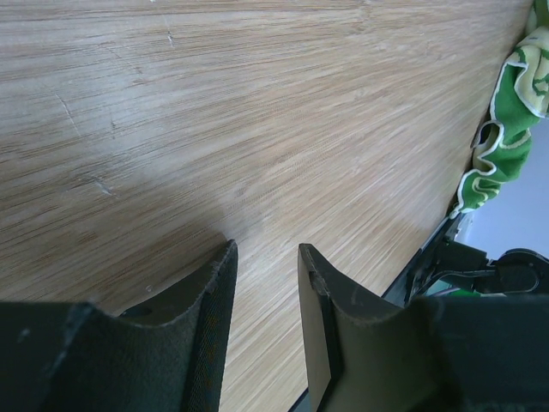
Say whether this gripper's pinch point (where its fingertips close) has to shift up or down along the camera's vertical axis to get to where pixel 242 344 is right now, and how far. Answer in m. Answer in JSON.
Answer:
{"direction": "down", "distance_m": 0.057}

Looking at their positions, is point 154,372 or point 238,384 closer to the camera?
point 154,372

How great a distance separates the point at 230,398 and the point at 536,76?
585 millimetres

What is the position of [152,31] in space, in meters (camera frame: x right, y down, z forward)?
(-0.035, -0.050, 0.095)

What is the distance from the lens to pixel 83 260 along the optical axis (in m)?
0.101

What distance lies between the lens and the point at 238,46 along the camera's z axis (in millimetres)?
119

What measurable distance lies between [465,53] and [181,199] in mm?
341

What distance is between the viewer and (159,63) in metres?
0.100

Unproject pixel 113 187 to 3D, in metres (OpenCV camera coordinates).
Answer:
(-0.049, -0.006, 0.101)

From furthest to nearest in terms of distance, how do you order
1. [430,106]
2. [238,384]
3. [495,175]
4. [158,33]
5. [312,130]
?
[495,175] > [430,106] > [238,384] > [312,130] > [158,33]

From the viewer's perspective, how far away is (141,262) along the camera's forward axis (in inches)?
4.60

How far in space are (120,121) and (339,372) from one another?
86 millimetres

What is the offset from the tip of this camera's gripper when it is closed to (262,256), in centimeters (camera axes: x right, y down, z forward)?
(-0.3, 0.6, 2.4)

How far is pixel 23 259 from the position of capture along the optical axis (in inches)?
3.46

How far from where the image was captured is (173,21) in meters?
0.098

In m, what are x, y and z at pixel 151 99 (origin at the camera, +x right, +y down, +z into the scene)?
(-0.037, -0.033, 0.101)

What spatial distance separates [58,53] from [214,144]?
0.056m

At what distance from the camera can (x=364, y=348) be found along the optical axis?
0.051 m

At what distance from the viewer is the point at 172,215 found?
121mm

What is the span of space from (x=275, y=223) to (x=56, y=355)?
0.471 ft

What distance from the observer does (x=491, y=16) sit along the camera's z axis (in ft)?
1.178

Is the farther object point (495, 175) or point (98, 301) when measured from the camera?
point (495, 175)

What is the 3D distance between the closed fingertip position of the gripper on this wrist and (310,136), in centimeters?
6.3

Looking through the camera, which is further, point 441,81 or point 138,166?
point 441,81

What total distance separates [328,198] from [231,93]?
0.104 meters

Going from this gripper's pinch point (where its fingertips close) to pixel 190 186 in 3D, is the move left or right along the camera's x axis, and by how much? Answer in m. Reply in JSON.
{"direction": "left", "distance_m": 0.027}

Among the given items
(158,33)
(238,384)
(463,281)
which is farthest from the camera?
(463,281)
